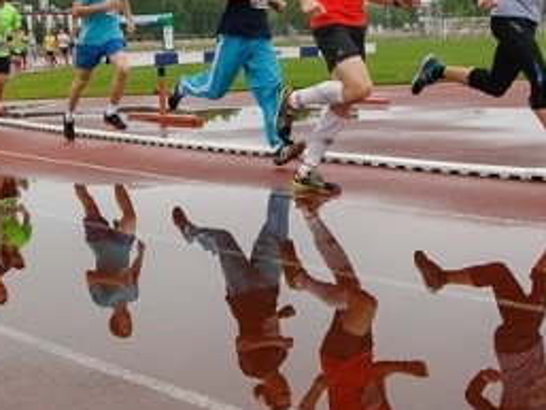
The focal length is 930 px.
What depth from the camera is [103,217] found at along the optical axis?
653 centimetres

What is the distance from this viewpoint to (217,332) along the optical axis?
159 inches

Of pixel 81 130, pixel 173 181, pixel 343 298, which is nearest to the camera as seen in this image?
pixel 343 298

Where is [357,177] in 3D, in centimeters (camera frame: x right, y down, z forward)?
(73, -24, 804)

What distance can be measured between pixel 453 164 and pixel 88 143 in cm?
482

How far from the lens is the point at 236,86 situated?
20587 mm

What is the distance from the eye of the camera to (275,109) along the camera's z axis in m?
9.07

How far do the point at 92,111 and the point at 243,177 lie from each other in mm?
8117

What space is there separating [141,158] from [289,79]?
490 inches

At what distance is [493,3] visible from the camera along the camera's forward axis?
7.34 meters

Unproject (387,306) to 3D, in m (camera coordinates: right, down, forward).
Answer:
(0.53, 0.47, 4.36)

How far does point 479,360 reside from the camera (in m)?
3.67

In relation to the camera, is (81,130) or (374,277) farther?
(81,130)

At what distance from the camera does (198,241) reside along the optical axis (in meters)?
5.74

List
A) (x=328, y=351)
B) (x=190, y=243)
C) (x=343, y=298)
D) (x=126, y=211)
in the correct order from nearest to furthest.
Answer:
(x=328, y=351) < (x=343, y=298) < (x=190, y=243) < (x=126, y=211)

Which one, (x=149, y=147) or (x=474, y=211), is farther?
(x=149, y=147)

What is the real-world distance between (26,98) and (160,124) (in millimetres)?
7857

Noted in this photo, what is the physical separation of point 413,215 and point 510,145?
4126 millimetres

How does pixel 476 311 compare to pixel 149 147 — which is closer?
pixel 476 311

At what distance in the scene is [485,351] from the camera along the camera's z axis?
3767mm

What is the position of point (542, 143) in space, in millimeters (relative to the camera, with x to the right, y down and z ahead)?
(2950, -681, 10223)

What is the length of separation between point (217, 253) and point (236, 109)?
10.7 meters

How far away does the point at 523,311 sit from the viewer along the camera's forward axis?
4264mm
